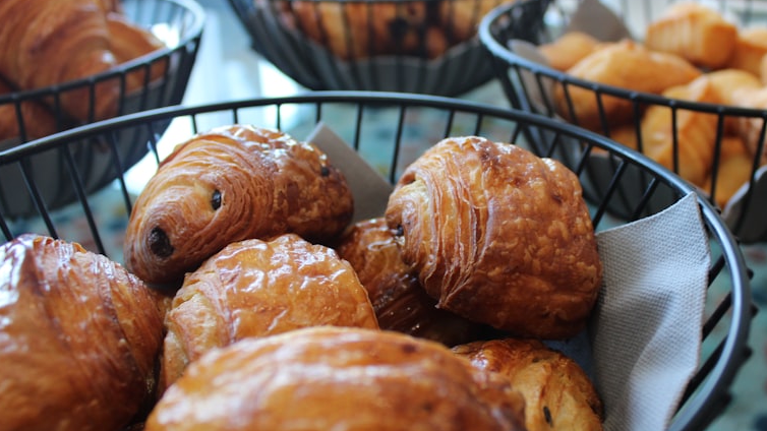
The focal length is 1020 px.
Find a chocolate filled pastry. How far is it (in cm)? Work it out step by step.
Position in the image: (232, 198)
Edges: (126, 231), (336, 168)
Apparent span = √((336 − 126)² + (231 − 168)²) = 219 px
Physical span ≈ 8.5 cm
Distance = focal length × physical span / apparent span = 1020 × 8.5 / 219 = 39.6 cm
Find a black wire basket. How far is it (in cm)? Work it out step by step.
Position in the image: (355, 24)
Edges: (245, 27), (535, 21)
Apparent span = √((535 − 245)² + (27 − 21)²) = 290 px
Physical span ≈ 18.6 cm
Distance = focal length × physical span / apparent span = 1020 × 18.6 / 290 = 65.4 cm
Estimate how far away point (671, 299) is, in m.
0.366
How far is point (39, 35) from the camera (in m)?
0.511
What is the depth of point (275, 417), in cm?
29.1
